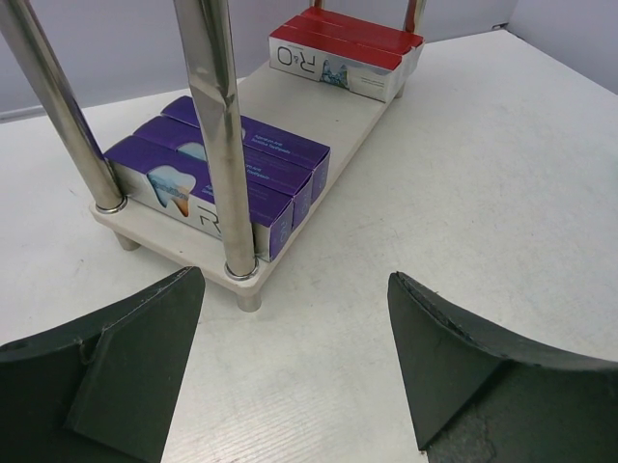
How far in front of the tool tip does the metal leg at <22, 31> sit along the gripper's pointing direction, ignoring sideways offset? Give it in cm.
17.3 cm
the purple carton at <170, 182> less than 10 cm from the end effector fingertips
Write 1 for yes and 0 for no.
0
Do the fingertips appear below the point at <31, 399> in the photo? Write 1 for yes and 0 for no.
0
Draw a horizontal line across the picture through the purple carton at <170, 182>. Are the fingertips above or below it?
below
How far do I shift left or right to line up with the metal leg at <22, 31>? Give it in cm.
18.2 cm left
